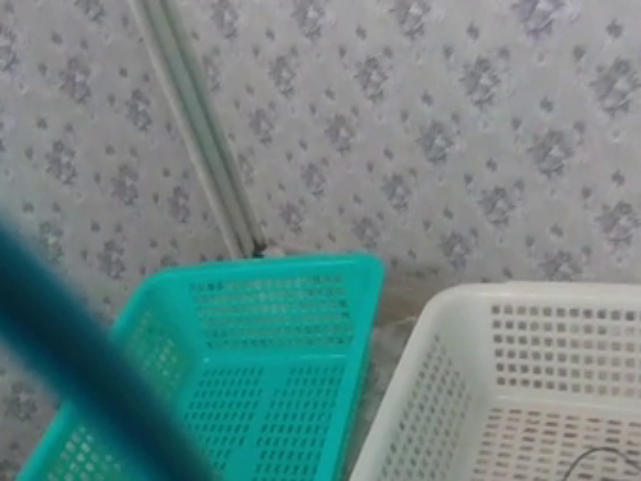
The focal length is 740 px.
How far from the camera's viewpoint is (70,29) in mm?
762

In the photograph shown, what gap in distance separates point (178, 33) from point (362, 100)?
24.0 cm

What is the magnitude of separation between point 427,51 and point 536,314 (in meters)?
0.251

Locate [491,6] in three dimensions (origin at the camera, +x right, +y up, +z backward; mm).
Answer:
(138, 188, -608)

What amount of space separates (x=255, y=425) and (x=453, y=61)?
14.95 inches

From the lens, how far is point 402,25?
66.7cm

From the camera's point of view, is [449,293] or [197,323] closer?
[449,293]

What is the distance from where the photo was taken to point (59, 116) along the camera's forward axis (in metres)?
0.766

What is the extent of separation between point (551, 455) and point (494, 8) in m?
0.362

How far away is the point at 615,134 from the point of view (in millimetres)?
607

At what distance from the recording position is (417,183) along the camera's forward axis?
30.33 inches

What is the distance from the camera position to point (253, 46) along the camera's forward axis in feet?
2.603

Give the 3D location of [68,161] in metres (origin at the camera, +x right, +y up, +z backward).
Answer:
(-0.268, 0.084, -0.784)

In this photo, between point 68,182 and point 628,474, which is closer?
point 628,474

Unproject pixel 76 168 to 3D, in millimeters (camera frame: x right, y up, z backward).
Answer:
(-263, 77, -791)

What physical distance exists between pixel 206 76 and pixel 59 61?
0.173 meters

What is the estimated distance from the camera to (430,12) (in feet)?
2.109

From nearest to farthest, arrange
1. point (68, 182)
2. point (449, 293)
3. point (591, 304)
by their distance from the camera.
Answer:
1. point (591, 304)
2. point (449, 293)
3. point (68, 182)

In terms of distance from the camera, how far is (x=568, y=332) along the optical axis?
0.594 metres

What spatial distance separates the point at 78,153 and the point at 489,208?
0.435m

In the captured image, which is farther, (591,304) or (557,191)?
(557,191)

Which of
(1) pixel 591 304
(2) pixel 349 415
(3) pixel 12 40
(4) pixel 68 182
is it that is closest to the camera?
(2) pixel 349 415

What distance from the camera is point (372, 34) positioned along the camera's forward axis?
0.693m
